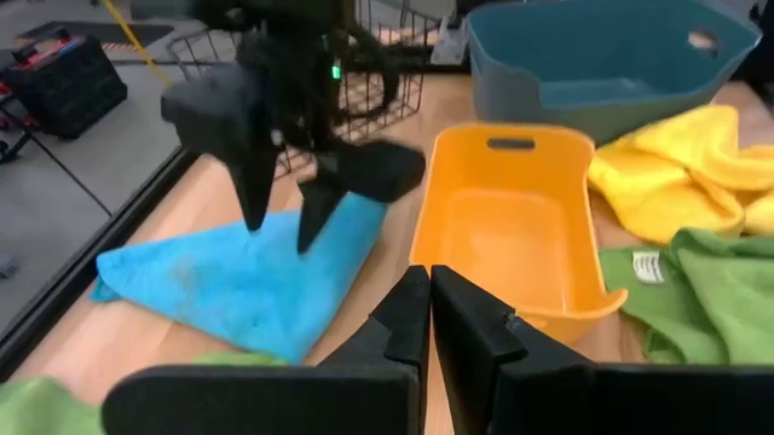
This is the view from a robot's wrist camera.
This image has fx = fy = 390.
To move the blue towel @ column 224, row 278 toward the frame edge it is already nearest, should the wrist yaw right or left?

right

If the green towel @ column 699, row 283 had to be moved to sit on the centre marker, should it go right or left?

left

